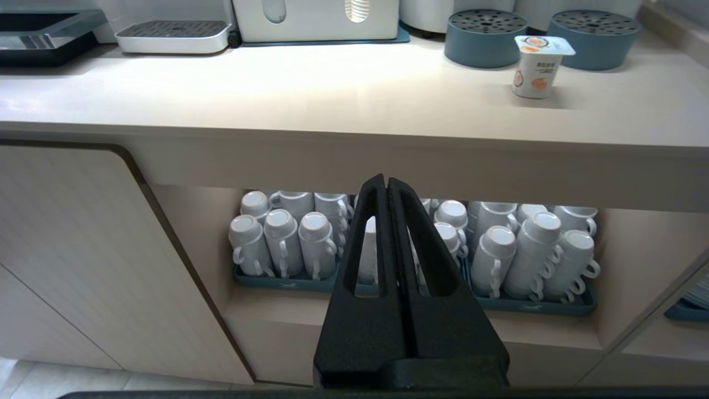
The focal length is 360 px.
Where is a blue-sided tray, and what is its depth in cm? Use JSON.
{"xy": [685, 312], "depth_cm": 75.3}
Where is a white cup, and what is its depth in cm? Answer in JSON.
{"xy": [318, 247], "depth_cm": 77.2}
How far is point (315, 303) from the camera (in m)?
0.813
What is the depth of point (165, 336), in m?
0.860
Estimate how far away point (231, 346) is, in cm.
85.2
